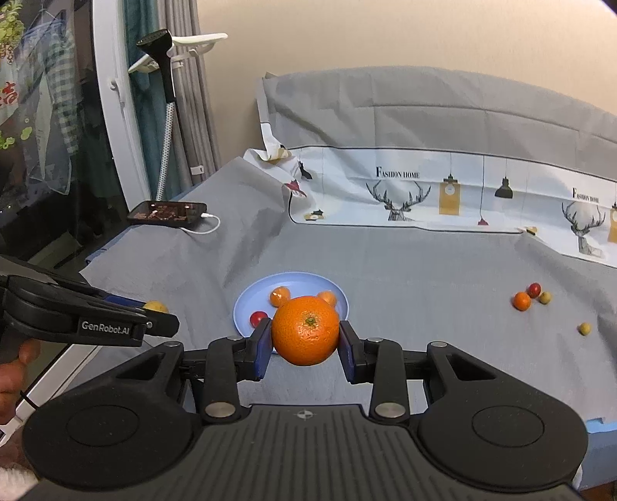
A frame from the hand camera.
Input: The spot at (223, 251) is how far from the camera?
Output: 553 millimeters
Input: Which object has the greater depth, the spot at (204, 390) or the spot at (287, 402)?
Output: the spot at (287, 402)
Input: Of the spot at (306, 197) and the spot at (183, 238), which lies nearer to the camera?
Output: the spot at (183, 238)
